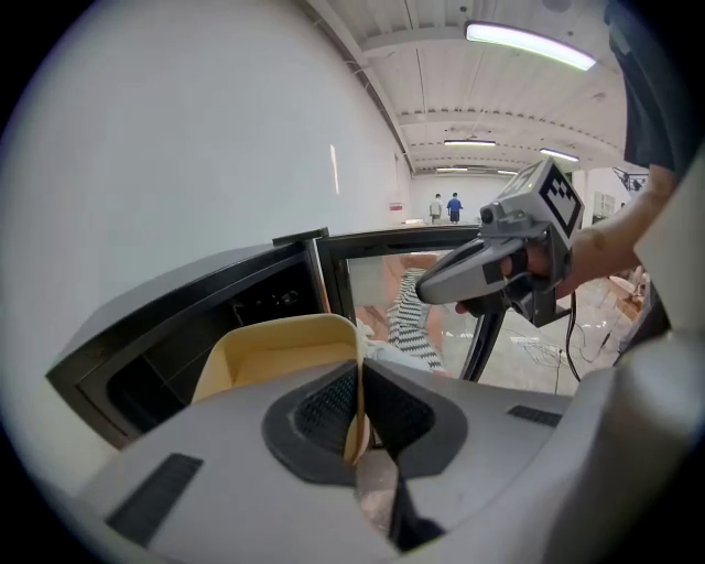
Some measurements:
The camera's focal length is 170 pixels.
camera depth of the spot at (487, 148): 282.2 centimeters
camera depth of the spot at (399, 351): 60.1 centimeters
camera depth of the spot at (483, 344): 33.7 centimeters
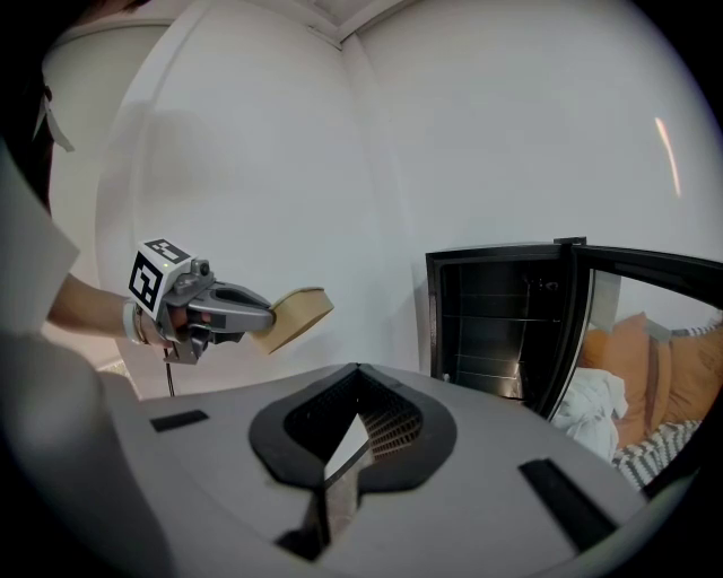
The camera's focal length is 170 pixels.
camera depth of the spot at (513, 344): 54.3 centimeters
camera depth of the spot at (241, 295): 21.4 centimeters
camera depth of the spot at (281, 313): 20.8 centimeters
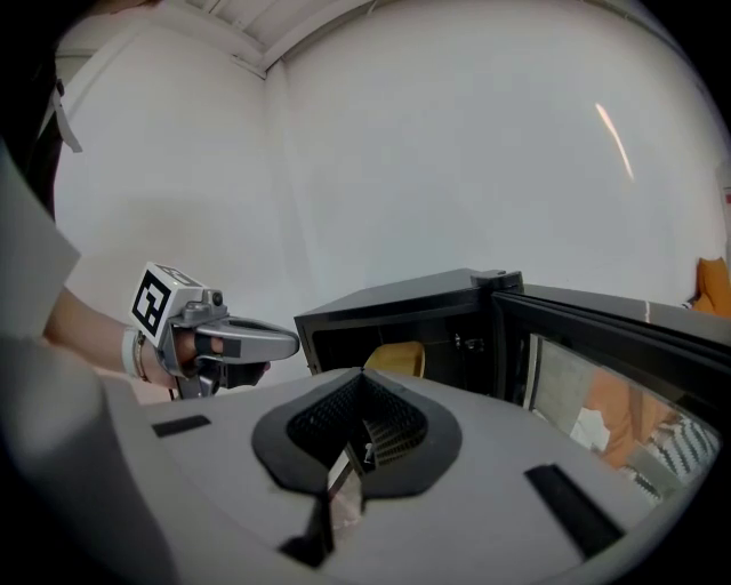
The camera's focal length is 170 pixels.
camera depth of the spot at (460, 270): 48.3 centimeters
camera depth of the spot at (316, 178): 65.2 centimeters
camera depth of the spot at (273, 208): 73.0 centimeters
